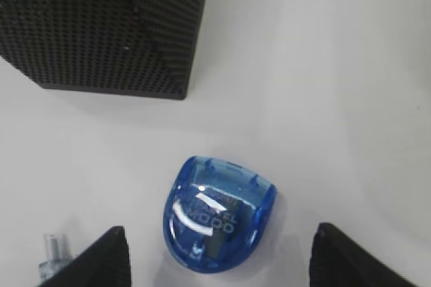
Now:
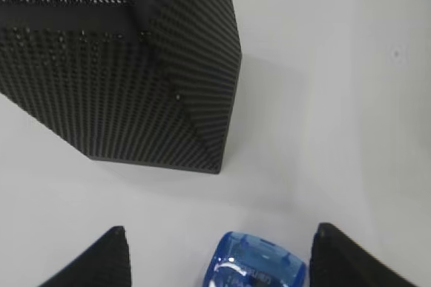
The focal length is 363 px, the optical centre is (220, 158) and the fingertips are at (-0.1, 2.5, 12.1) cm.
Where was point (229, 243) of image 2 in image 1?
[193, 167]
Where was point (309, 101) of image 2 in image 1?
[284, 18]
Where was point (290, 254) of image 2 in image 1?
[258, 176]
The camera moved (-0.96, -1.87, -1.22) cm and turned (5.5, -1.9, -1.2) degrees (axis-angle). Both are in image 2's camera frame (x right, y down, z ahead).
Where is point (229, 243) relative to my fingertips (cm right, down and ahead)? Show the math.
Same point in image 1: (193, 167)
Lens distortion: small
Without the rotation = (193, 167) rotated by (-5.5, 1.9, 1.2) degrees = (204, 202)
Shift in y = 202 − 243 = -41 px
Pixels from centre = 202 − 158 = 44 px
Depth = (focal length × move down − pixels from centre × move ahead) / shift = (363 × (-1.87) − 44 × (-1.22)) / (-41) = (-678.81 − (-53.68)) / (-41) = -625.13 / (-41) = 15.2 cm
Right of the camera = (x − centre x) × depth / focal length = (229 − 220) × 15.2 / 363 = 0.4 cm
Down from the camera = (y − centre y) × depth / focal length = (243 − 158) × 15.2 / 363 = 3.6 cm
From the fingertips = (right, down, depth) − fingertips = (0.4, 3.6, 15.2) − (-0.1, 2.5, 12.1) = (0.5, 1.1, 3.1) cm
If I closed now, would that point be between the fingertips? no
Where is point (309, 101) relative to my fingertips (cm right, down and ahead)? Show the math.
Same point in image 1: (284, 18)
Lens distortion: small
Without the rotation = (284, 18) rotated by (-5.5, 1.9, 1.2) degrees = (297, 57)
Shift in y = 57 − 101 = -44 px
Pixels from centre = 57 − 158 = -101 px
Depth = (focal length × move down − pixels from centre × move ahead) / shift = (363 × (-1.87) − (-101) × (-1.22)) / (-44) = (-678.81 − 123.22) / (-44) = -802.03 / (-44) = 18.2 cm
Right of the camera = (x − centre x) × depth / focal length = (309 − 220) × 18.2 / 363 = 4.5 cm
Down from the camera = (y − centre y) × depth / focal length = (101 − 158) × 18.2 / 363 = -2.9 cm
From the fingertips = (right, down, depth) − fingertips = (4.5, -2.9, 18.2) − (-0.1, 2.5, 12.1) = (4.6, -5.4, 6.1) cm
If I closed now, would that point be between the fingertips? no
